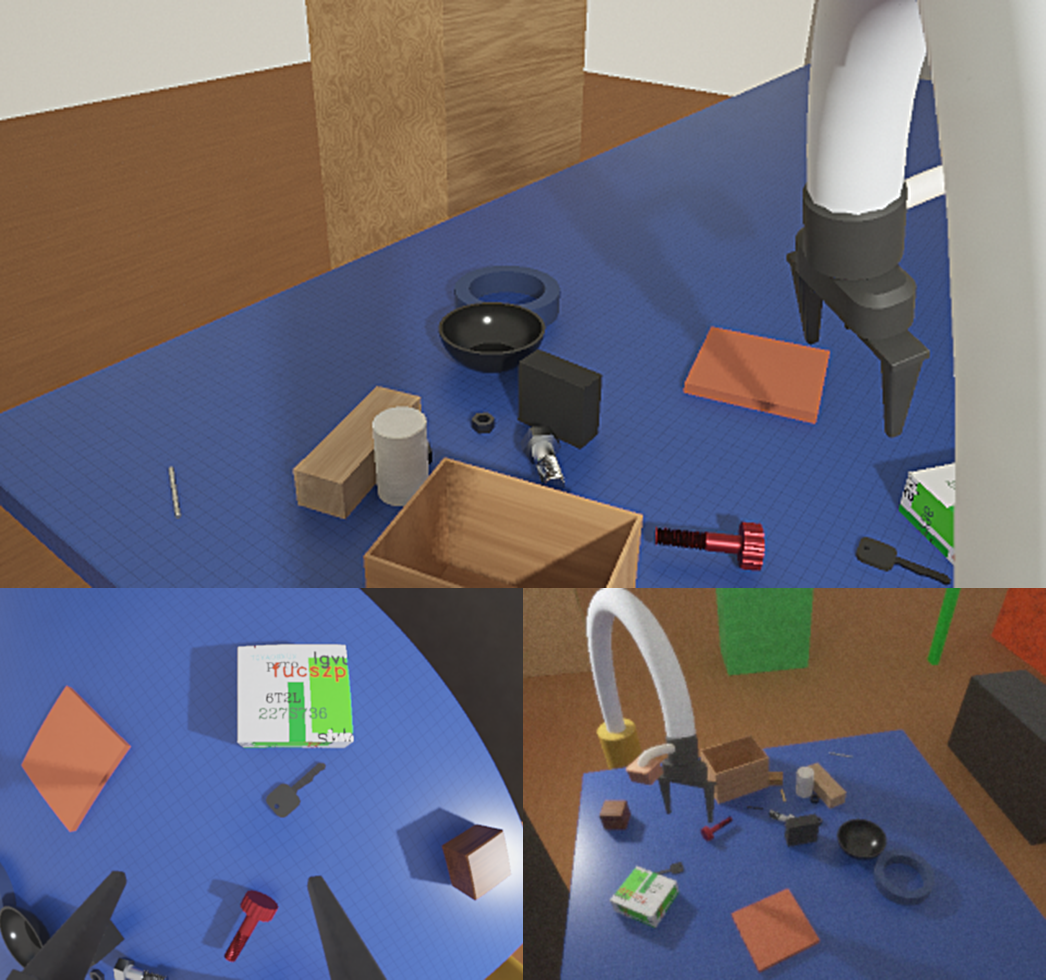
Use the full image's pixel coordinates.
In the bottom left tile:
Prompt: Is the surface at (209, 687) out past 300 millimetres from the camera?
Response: No.

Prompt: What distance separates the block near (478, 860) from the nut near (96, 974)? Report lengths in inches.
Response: 15.3 inches.

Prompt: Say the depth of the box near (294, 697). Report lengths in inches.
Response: 7.7 inches.

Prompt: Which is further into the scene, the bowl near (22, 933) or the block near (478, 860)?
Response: The bowl.

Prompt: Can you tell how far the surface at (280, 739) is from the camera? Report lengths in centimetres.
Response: 19.7 centimetres.

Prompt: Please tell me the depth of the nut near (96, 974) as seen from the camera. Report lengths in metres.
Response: 0.240 metres.

